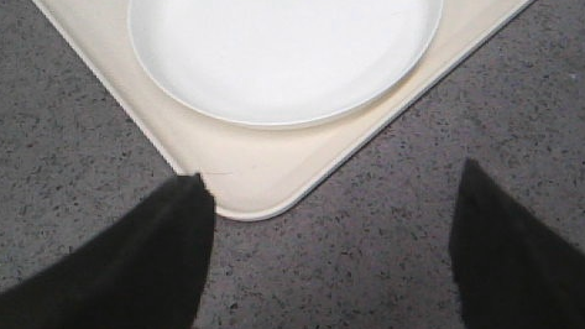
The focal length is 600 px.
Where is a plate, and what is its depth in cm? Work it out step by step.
Location: (288, 3)
Edge pixels: (129, 6), (442, 6)
Apparent size = 442 - 129 = 313 px
Physical size ~ 18.2 cm
Distance from the camera = focal length * physical size / apparent size = 600 * 18.2 / 313 = 34.9 cm
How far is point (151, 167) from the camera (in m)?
0.318
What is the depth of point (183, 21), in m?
0.370
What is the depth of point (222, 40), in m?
0.359
